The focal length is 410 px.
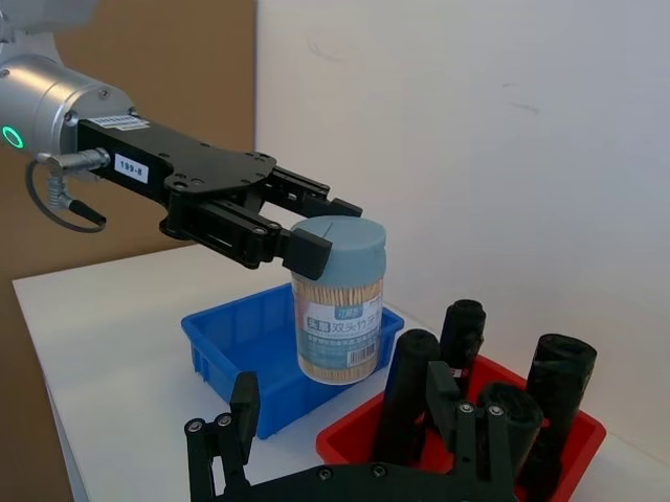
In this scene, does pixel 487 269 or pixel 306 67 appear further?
pixel 306 67

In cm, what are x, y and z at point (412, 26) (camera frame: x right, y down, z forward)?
(11.2, -31.5, 57.3)

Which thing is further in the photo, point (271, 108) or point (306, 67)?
point (271, 108)

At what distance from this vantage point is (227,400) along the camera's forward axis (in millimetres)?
476

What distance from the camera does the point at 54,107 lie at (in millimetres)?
207

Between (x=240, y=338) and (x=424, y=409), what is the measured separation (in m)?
0.300

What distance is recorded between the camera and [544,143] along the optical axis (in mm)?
480

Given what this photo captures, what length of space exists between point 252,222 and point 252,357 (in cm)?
41.6

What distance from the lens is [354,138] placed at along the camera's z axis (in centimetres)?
70.0

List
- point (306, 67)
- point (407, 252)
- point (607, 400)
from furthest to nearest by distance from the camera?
1. point (306, 67)
2. point (407, 252)
3. point (607, 400)

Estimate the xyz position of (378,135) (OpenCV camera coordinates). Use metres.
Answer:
(0.072, -0.186, 0.660)

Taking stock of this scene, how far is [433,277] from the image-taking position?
64.1 cm

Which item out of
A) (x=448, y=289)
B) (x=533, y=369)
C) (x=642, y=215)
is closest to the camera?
(x=533, y=369)

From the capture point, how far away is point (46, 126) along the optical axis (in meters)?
0.208

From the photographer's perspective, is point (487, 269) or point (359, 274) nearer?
point (359, 274)

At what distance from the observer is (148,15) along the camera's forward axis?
0.703 m

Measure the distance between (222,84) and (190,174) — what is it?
2.340ft

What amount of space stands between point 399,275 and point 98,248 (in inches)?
22.11

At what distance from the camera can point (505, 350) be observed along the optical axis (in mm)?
576

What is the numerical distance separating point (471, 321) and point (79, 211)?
13.60 inches

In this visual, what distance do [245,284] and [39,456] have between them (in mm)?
596

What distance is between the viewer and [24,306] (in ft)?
2.065

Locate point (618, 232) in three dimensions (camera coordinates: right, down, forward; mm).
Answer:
(309, -20, 443)
